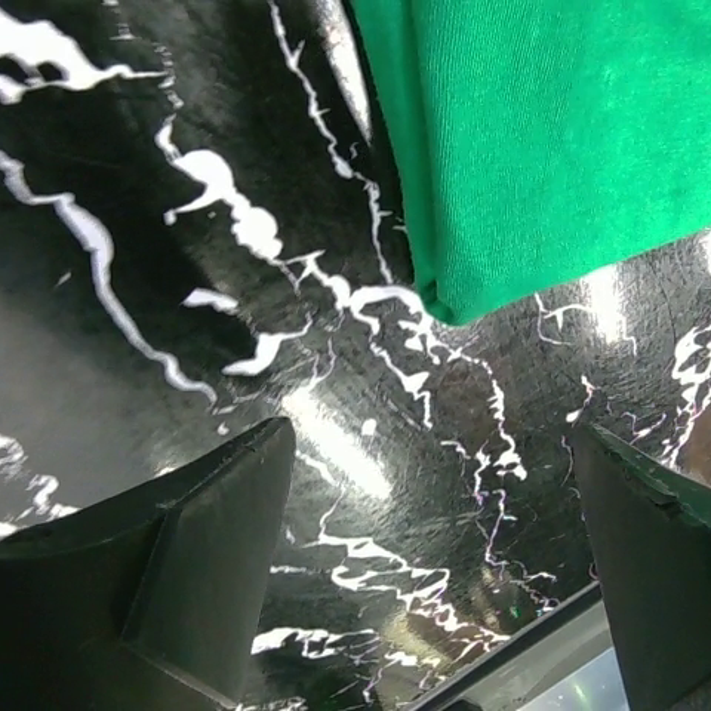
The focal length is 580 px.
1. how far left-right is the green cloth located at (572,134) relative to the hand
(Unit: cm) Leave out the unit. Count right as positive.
2.9
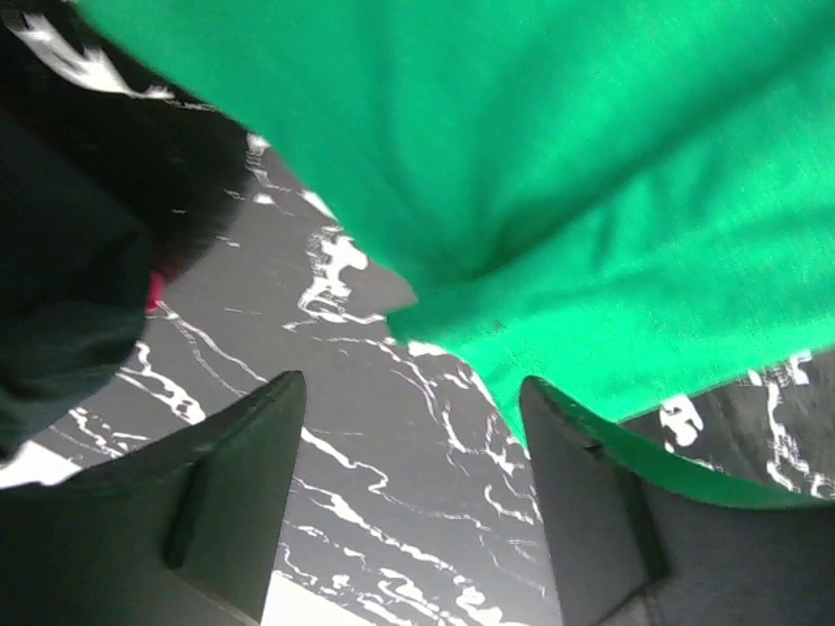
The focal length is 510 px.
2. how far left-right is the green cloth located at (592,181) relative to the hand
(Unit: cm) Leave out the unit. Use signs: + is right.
4.5
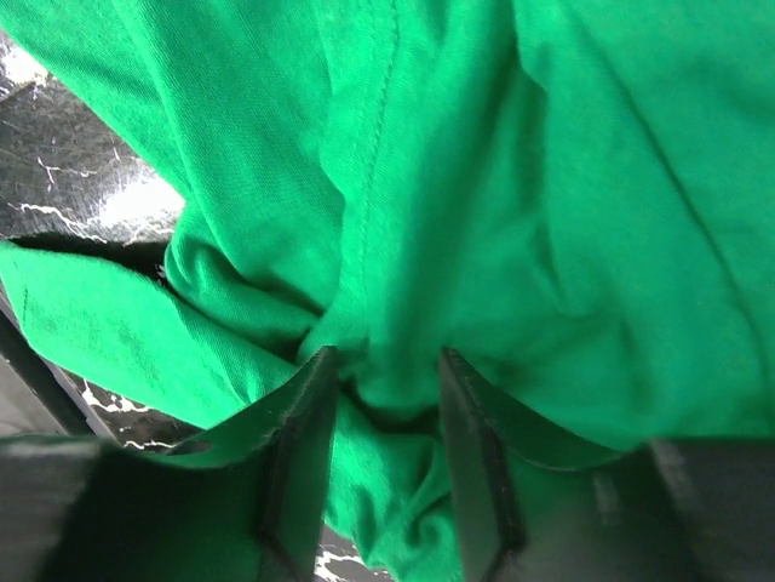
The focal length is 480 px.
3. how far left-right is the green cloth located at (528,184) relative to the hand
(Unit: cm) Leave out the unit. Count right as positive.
3.4
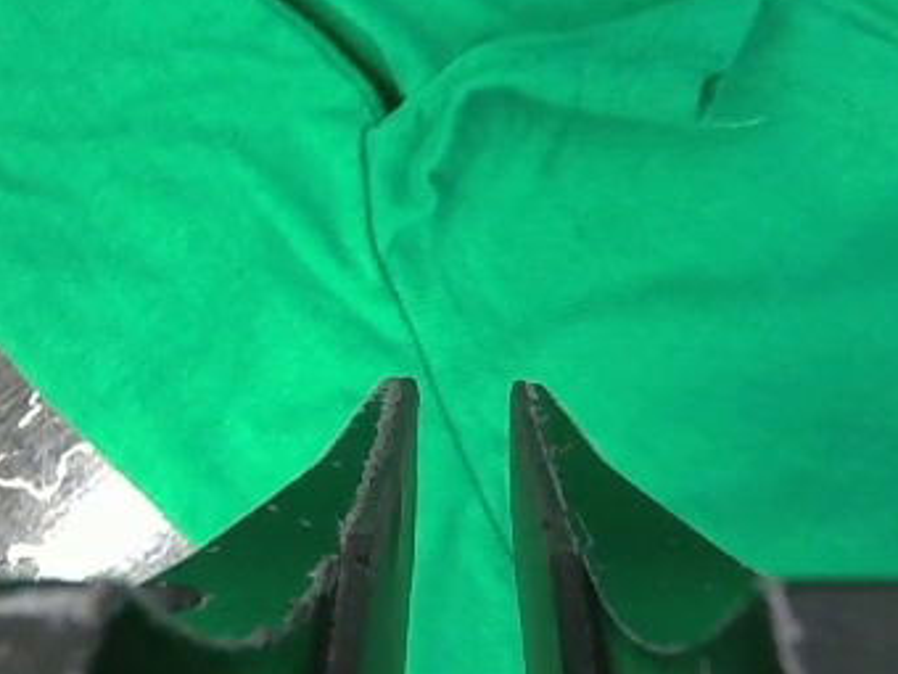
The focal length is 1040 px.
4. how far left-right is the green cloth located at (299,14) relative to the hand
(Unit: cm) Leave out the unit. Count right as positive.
-3.5
